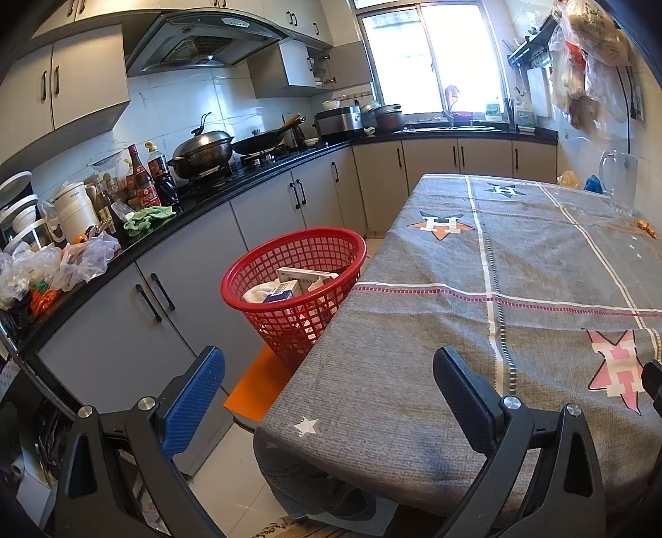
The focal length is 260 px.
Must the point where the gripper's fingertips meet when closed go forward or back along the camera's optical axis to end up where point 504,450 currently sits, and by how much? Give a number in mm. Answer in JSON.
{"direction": "back", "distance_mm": 88}

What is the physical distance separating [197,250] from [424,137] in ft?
4.74

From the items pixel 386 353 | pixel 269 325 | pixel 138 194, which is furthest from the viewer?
pixel 138 194

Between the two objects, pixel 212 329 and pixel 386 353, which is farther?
pixel 212 329

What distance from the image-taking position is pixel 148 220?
2.082ft

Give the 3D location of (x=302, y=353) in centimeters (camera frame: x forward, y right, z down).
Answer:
(33.7, -3.7, 10.8)

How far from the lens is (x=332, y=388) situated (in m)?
0.17

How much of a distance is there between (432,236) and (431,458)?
0.29 meters

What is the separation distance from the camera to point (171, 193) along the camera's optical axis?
77.9 cm

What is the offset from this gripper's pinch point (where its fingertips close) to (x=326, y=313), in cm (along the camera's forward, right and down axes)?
(16.2, -0.3, 1.0)

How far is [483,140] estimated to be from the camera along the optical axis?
1187mm

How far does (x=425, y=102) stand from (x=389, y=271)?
6.999 feet

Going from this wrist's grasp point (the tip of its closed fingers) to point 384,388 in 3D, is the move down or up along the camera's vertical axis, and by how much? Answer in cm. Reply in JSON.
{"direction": "down", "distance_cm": 4.5}

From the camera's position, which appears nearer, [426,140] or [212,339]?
[212,339]

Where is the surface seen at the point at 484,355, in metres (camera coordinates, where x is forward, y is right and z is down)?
(0.154, 0.113, 0.059)

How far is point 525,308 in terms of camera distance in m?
0.18

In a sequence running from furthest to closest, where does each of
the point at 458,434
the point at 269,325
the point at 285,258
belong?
the point at 285,258, the point at 269,325, the point at 458,434

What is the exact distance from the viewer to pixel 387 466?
0.11 meters

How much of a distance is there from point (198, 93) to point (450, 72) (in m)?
1.87

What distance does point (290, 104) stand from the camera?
177.0cm

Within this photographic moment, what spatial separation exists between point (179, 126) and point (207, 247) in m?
0.86

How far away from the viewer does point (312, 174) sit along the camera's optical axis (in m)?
1.23

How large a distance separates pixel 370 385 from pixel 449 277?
148 millimetres

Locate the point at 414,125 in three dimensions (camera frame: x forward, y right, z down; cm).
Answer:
(175.9, 70.7, -123.8)

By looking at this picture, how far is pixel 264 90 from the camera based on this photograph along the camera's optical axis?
1384 mm

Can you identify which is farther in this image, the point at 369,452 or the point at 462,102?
the point at 462,102

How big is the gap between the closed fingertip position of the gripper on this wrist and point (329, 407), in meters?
0.06
